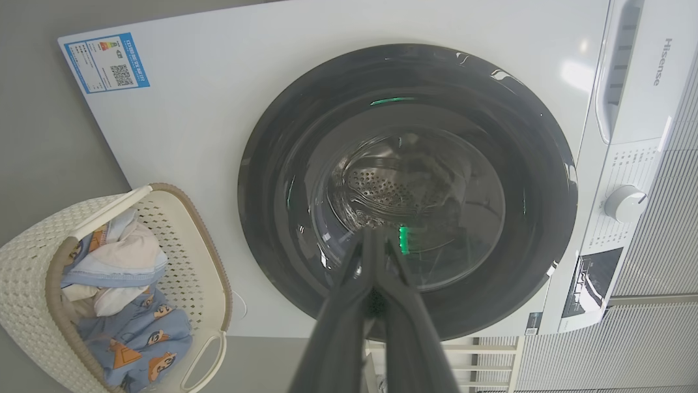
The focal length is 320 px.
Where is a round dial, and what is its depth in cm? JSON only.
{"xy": [625, 204], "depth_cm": 45.9}
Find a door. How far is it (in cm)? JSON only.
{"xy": [272, 166], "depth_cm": 43.9}
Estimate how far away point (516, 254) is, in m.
0.490
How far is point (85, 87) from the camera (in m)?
0.428
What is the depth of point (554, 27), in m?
0.366
